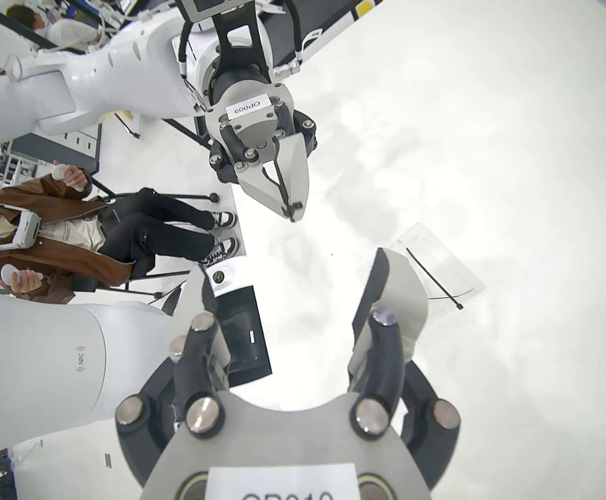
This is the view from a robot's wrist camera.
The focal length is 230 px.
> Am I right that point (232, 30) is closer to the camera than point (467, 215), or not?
yes
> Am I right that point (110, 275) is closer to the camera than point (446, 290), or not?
no
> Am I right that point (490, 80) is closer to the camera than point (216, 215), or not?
yes
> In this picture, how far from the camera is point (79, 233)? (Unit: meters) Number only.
0.924
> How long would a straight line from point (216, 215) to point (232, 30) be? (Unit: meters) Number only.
1.030
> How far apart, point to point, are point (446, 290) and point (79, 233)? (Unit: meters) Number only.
1.309
